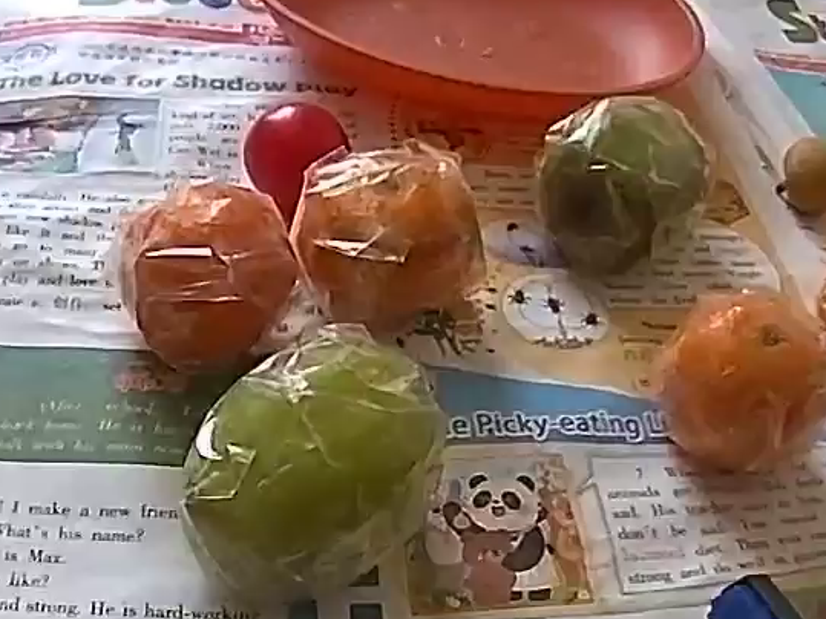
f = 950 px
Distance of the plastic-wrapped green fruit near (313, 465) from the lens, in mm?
156 mm
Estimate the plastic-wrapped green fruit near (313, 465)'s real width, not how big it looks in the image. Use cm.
5.0 cm
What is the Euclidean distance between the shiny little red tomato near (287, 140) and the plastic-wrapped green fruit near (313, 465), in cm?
11.0 cm
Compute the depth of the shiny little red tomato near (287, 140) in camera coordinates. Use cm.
23.9 cm
